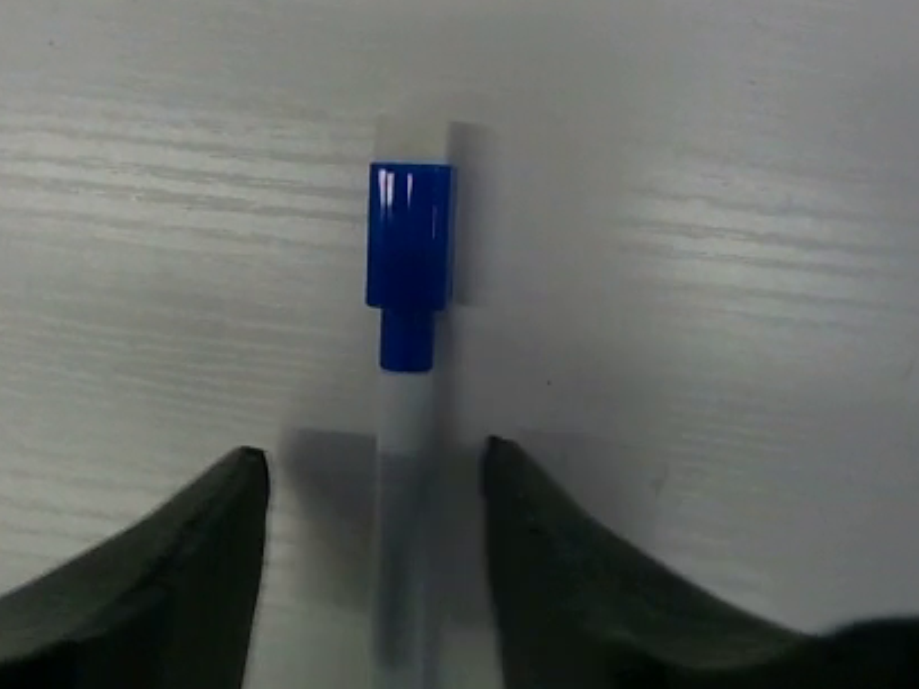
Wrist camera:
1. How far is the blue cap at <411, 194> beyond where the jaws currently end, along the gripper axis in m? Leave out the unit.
0.023
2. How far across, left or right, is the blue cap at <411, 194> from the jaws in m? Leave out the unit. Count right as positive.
+0.006
